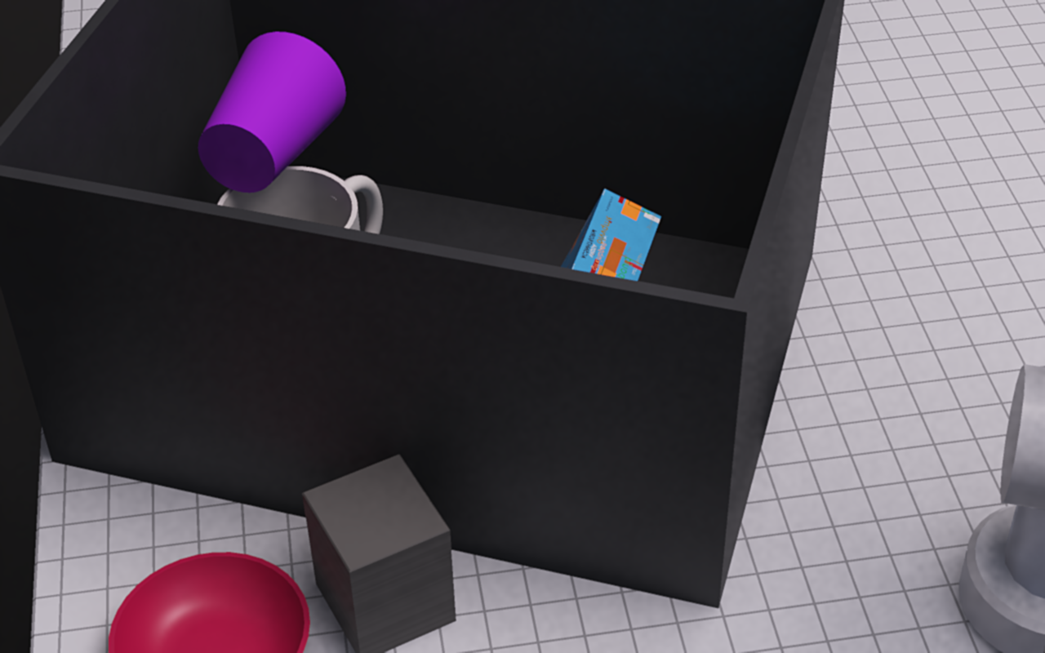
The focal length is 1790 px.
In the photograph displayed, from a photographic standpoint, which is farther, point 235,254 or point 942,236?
point 942,236

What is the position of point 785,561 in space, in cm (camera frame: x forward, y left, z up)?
(99.3, -14.6, -13.1)

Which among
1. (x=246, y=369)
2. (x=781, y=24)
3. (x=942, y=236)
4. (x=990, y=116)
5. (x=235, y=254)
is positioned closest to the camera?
(x=235, y=254)

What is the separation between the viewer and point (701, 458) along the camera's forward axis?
2.931ft

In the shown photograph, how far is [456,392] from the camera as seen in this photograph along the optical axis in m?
0.912

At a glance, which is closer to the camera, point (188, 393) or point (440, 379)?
point (440, 379)

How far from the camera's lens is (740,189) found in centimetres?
114.8

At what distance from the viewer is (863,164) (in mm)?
1246

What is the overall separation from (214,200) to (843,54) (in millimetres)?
485

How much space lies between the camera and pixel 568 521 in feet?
3.139

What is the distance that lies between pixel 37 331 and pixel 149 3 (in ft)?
0.695

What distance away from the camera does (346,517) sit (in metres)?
0.920

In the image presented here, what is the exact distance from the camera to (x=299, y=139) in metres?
1.066

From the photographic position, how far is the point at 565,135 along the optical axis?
115.9cm

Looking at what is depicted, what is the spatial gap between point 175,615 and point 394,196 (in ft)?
1.214

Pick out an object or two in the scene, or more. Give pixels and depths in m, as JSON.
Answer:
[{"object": "box", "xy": [380, 556], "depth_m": 0.901}]

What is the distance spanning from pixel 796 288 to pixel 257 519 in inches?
13.85

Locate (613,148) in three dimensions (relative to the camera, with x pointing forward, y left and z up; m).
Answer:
(1.155, -0.059, 0.115)
